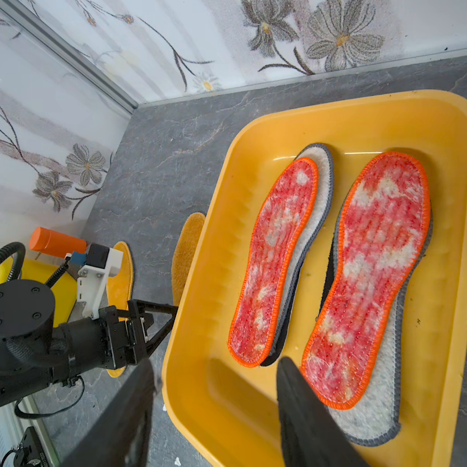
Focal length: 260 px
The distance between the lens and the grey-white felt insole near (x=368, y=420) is twenty-two centimetres.
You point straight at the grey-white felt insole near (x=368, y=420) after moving thirteen centimetres to the right and fifteen centimetres down.
